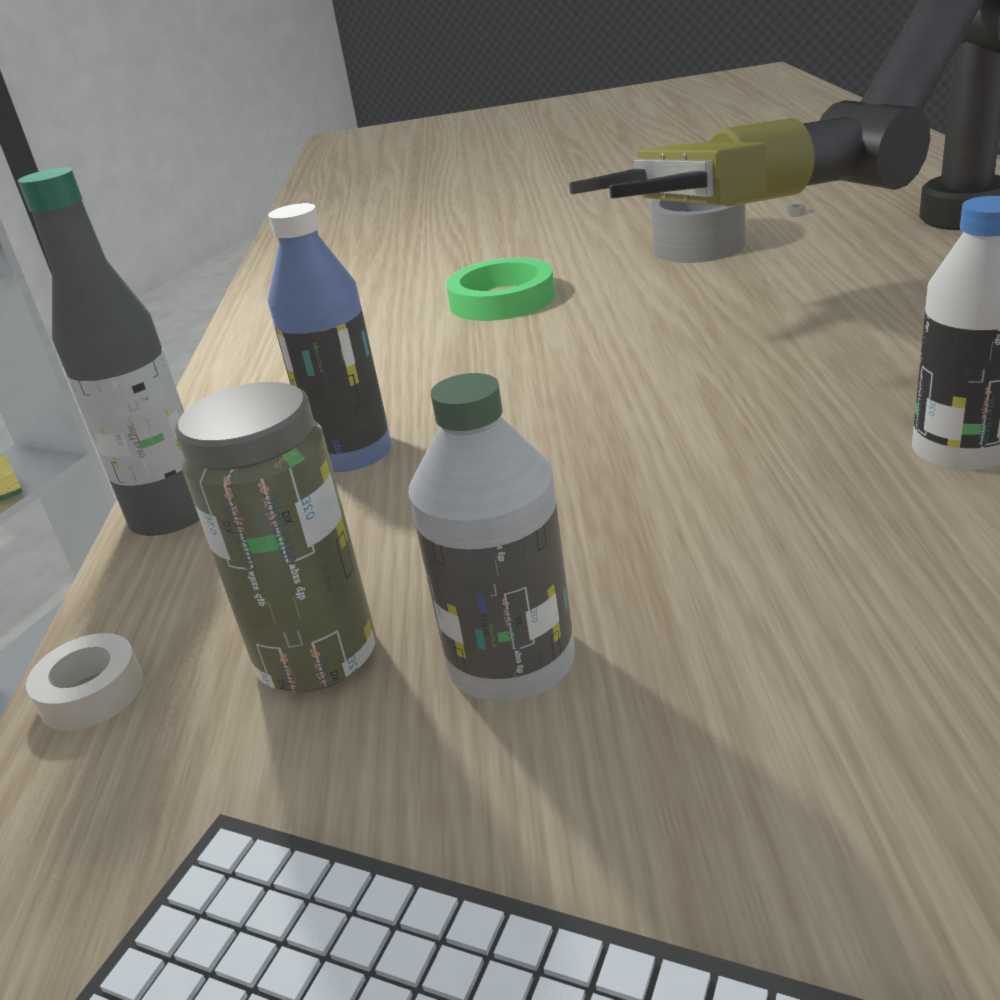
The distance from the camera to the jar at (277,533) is 443 millimeters.
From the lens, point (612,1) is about 3443 millimeters away.
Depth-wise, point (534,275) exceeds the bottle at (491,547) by 521 millimeters.
